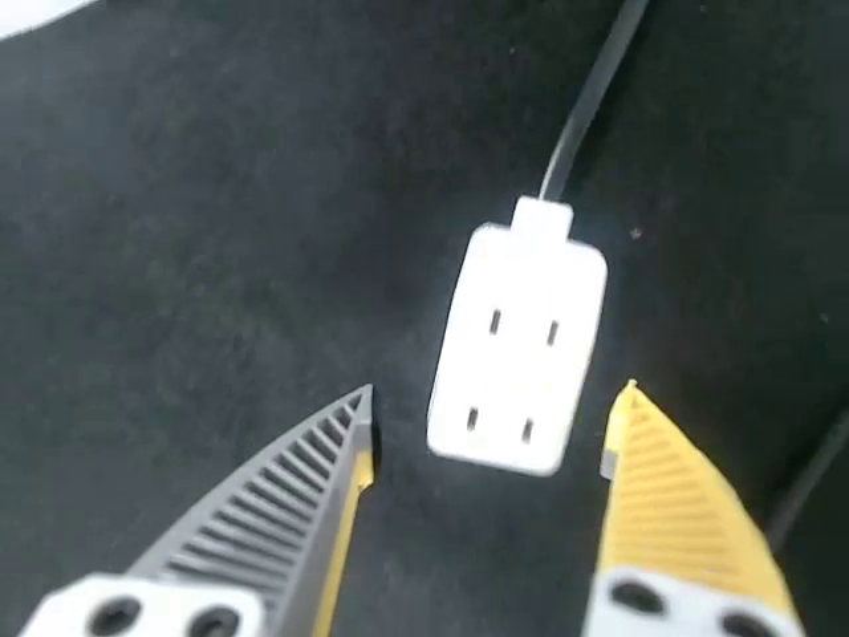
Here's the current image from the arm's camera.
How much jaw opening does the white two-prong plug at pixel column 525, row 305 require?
3 cm
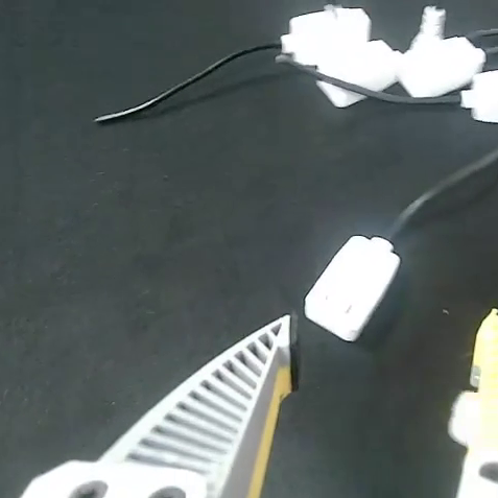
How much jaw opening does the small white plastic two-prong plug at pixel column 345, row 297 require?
3 cm
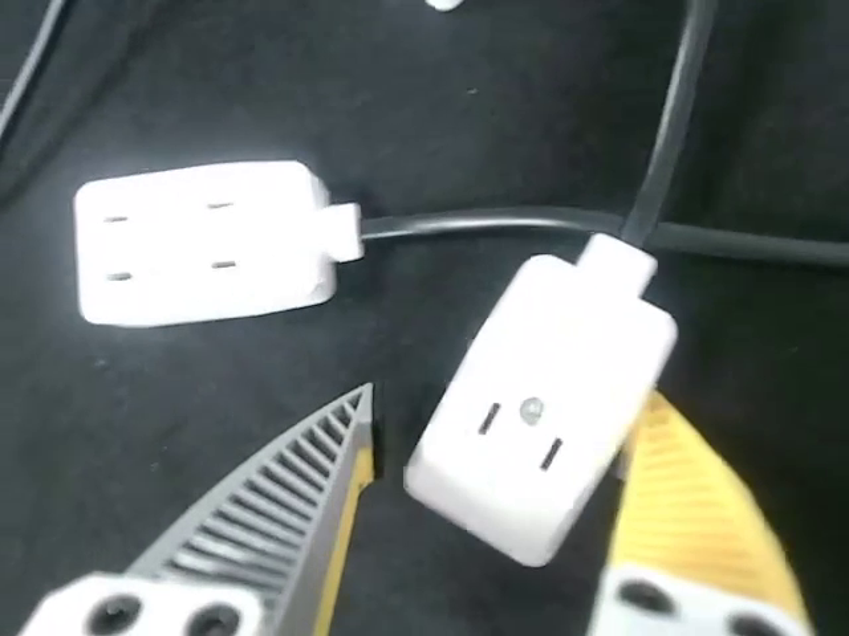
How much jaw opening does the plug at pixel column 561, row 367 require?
3 cm
